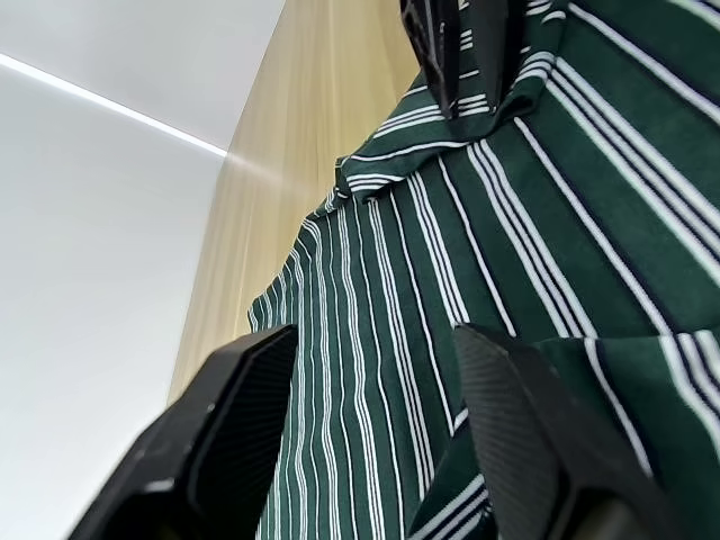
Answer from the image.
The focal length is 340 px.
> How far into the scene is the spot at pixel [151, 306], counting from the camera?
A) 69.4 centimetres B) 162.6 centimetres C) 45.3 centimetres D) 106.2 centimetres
A
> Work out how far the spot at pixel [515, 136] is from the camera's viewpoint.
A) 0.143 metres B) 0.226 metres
A
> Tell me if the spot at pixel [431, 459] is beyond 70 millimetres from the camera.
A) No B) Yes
B
